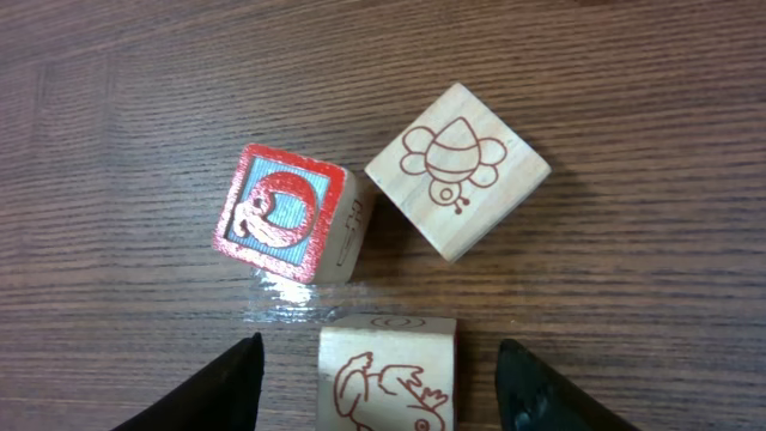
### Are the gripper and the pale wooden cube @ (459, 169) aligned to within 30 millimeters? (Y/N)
N

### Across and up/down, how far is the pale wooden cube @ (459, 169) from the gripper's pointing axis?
In the gripper's own frame, pointing the fingers straight at the pale wooden cube @ (459, 169) calls for a shift of 18 millimeters right and 44 millimeters up.

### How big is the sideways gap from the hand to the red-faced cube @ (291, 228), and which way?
Relative to the jaws, the side-to-side position of the red-faced cube @ (291, 228) is 21 millimeters left.

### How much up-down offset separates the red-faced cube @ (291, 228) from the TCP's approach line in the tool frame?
In the end effector frame, the vertical misalignment between the approach axis and the red-faced cube @ (291, 228) is 29 millimeters up.

